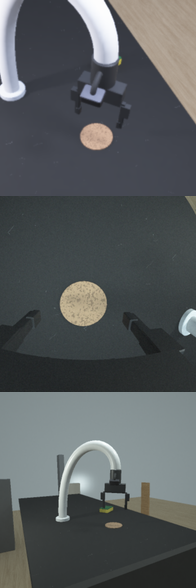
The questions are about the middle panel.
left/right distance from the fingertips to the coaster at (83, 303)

Right by 3 mm.

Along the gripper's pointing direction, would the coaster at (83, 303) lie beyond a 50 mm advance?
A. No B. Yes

B. Yes

